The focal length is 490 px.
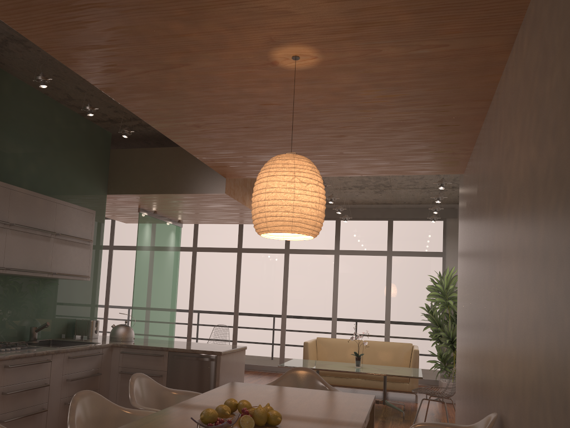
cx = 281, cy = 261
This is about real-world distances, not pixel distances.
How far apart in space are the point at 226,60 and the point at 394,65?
0.97 meters

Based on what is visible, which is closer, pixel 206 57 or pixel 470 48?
pixel 470 48

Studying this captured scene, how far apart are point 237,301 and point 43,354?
6.15 metres

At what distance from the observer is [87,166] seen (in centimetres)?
569

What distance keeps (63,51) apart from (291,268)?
24.1ft

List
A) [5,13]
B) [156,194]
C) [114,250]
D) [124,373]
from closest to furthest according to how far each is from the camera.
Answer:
[5,13] < [124,373] < [156,194] < [114,250]

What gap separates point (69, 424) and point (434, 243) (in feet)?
26.1

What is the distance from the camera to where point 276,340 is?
9.87 m

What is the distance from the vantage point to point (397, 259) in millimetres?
9412

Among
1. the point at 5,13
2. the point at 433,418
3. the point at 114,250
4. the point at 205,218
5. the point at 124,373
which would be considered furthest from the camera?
the point at 114,250

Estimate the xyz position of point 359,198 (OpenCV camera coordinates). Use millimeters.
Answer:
(1452, -1175, 9155)

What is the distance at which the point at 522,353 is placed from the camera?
2.17 m

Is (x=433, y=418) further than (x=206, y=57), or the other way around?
(x=433, y=418)

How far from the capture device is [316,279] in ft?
32.1

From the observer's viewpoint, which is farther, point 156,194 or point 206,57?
point 156,194

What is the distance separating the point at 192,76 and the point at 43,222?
2.30 meters

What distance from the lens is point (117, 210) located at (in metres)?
7.15

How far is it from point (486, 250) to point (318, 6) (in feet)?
6.37

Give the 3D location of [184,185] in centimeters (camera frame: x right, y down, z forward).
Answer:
(-114, -90, 581)

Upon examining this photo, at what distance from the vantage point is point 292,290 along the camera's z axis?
9887mm

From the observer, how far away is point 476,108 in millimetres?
3391

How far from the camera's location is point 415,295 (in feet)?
30.4

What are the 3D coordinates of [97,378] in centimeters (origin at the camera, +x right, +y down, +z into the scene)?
(-181, 114, 483)
